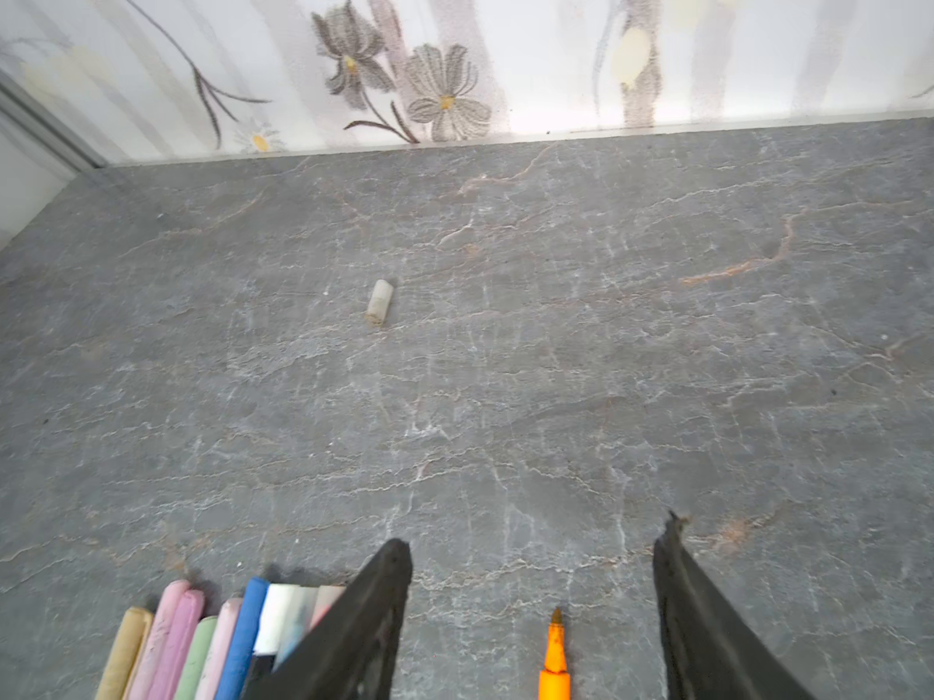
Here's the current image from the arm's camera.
[request] What direction, left or right, puts the gripper in line with the orange marker at (552,679)? Tell me briefly.
[reply] Easy: right.
[request] Teleop question: on the wrist feed, do I drive up or down to aim at the orange marker at (552,679)? Tell me briefly.
[reply] Direction: down.
[request] From the fingertips, how far forward (along the gripper axis) is the orange marker at (552,679), in cm? Tell me briefly.
[reply] Close to 4.2cm.
